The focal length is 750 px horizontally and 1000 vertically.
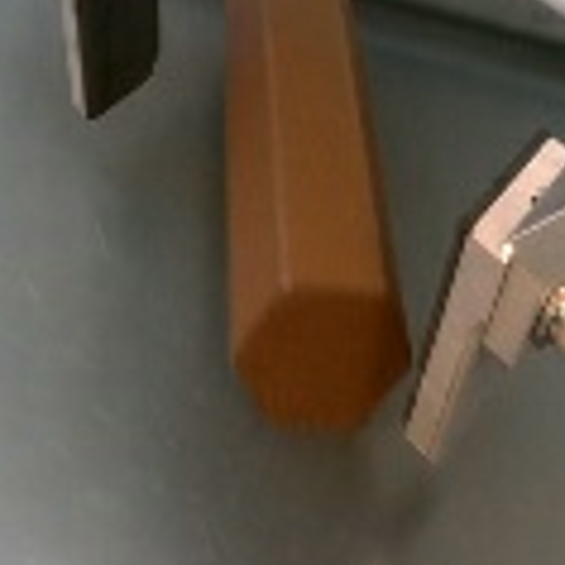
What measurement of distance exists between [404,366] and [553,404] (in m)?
0.039

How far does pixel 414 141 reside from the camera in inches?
7.81

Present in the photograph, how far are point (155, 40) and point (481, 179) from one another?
0.274 feet

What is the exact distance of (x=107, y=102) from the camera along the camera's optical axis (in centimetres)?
16.1

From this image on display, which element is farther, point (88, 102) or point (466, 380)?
point (88, 102)

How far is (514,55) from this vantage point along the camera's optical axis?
220 mm

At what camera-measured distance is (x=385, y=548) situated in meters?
0.134

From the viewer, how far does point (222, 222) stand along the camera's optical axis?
174 millimetres

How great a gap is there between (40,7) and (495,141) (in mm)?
127

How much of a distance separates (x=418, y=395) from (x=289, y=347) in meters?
0.023

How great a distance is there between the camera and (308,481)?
0.139 metres

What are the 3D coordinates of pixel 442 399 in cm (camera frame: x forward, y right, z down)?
(11.9, 2.5, 1.4)

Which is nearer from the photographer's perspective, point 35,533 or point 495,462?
point 35,533

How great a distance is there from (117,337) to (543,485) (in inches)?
3.39

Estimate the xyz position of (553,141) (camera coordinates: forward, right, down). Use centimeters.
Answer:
(11.2, 3.8, -1.5)

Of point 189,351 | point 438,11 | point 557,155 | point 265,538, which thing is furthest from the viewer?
point 438,11

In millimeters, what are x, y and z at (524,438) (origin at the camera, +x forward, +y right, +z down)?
(151, 47, 23)

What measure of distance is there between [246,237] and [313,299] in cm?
2.0

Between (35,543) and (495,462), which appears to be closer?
(35,543)

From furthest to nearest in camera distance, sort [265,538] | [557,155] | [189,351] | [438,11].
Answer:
1. [438,11]
2. [189,351]
3. [265,538]
4. [557,155]

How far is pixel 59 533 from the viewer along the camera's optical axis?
0.414 ft

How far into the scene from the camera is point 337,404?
0.465 ft

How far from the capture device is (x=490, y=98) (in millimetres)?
213
